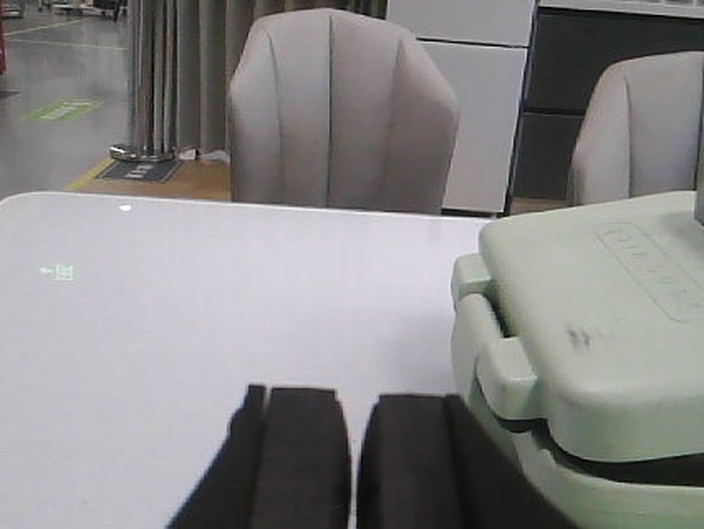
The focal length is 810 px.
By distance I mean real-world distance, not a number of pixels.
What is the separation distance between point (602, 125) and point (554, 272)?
36.51 inches

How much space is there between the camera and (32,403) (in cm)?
49.6

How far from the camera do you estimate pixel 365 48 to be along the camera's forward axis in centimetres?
173.5

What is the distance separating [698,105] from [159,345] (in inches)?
44.50

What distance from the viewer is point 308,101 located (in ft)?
5.636

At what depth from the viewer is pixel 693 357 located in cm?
36.3

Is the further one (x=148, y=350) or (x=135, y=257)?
(x=135, y=257)

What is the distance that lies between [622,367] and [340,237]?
0.490 m

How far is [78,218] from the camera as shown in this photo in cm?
82.7

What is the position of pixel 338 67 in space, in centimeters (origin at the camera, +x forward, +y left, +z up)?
(173.9, 2.8, 42.3)

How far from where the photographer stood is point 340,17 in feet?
5.802

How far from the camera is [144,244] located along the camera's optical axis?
0.769 m

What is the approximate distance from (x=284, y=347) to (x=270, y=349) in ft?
0.033

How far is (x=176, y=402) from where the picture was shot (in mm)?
507

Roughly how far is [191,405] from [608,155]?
3.261 ft

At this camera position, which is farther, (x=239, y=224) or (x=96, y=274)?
(x=239, y=224)

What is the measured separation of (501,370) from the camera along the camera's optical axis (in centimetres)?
39.6

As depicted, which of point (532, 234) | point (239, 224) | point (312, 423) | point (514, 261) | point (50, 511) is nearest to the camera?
point (312, 423)

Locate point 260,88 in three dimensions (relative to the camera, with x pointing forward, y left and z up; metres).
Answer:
(1.633, 0.183, 0.353)

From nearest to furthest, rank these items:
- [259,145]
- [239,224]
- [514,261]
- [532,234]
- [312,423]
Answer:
[312,423], [514,261], [532,234], [239,224], [259,145]

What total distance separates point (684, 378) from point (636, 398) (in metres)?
0.024

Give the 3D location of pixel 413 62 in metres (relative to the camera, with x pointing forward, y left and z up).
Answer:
(1.715, -0.130, 0.428)
